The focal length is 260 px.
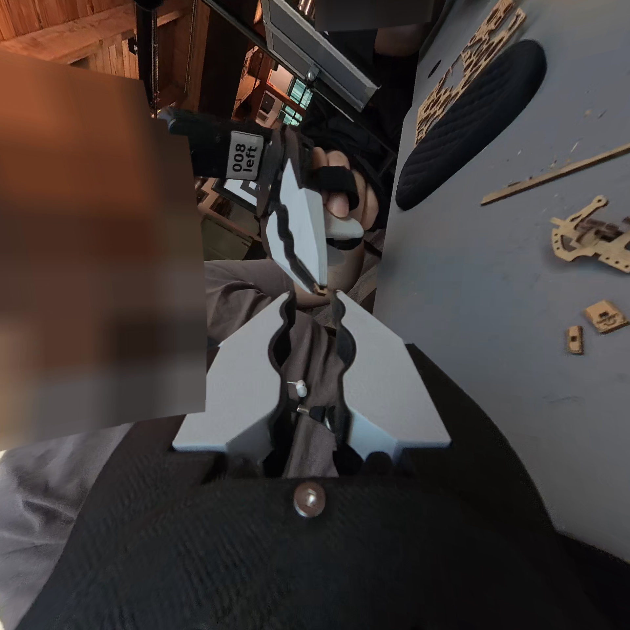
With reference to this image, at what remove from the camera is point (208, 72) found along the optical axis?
4549mm

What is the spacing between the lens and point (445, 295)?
22.8cm

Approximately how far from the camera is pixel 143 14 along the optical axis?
2.89m

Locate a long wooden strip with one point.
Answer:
[557,174]

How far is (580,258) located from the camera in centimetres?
14.7

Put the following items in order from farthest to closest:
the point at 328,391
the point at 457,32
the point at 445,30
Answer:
1. the point at 445,30
2. the point at 457,32
3. the point at 328,391

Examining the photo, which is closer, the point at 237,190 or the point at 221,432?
the point at 221,432

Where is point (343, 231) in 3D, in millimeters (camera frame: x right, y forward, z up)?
(20, 188, 59)

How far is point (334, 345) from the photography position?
40.0 cm

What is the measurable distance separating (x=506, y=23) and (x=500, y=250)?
0.40 meters

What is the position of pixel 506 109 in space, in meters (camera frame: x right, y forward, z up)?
(0.180, 0.248, 0.193)

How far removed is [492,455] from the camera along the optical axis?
0.06 meters

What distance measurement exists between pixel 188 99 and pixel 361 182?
6.49 m

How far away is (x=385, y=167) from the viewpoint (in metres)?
1.06

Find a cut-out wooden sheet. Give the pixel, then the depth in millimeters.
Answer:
(467, 58), 415 millimeters

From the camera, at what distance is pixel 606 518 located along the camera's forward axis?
0.10 m

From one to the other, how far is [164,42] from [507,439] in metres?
6.24

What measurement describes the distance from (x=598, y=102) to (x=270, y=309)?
0.26 meters

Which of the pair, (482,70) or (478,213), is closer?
(478,213)

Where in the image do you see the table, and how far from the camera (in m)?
[477, 306], 0.194 m
